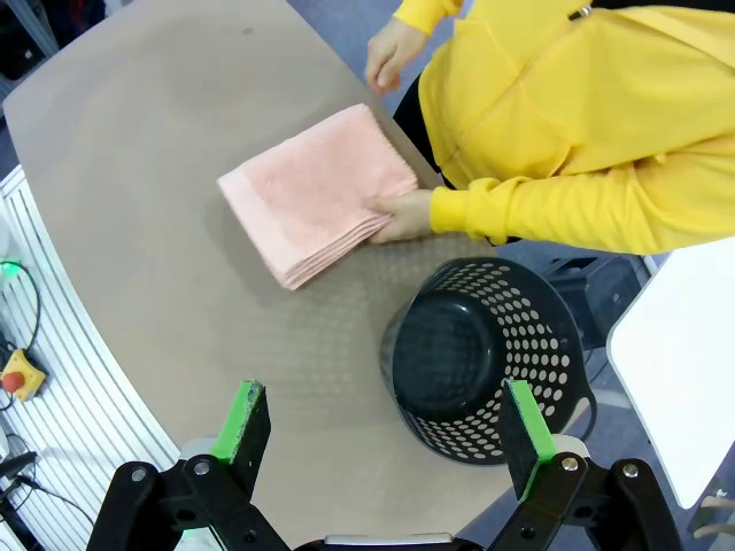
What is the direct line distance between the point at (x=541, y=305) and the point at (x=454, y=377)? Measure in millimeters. 195 mm
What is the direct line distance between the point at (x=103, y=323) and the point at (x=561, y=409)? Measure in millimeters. 676 mm
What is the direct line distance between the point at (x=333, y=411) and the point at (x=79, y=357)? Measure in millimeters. 520 mm
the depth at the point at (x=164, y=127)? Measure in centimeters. 61.2 cm
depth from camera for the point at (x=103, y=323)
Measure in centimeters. 56.2 cm
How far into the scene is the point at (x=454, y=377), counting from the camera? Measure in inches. 25.1 in
